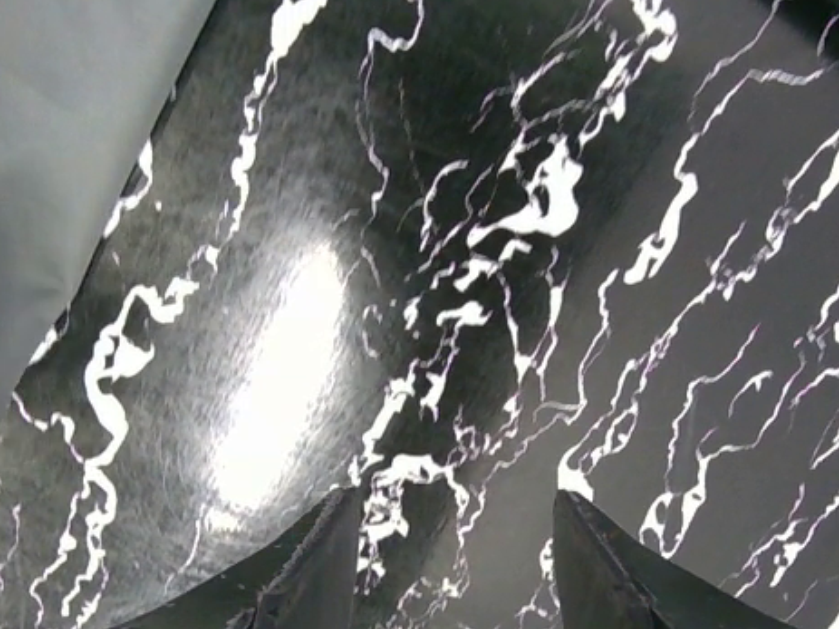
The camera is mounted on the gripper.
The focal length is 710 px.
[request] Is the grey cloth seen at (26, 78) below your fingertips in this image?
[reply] No.
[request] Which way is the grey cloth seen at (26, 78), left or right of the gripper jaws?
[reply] Left.
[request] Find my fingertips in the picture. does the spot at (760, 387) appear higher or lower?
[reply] The spot at (760, 387) is higher in the picture.
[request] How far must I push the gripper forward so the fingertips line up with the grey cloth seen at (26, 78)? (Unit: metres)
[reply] The grey cloth seen at (26, 78) is 0.195 meters ahead.
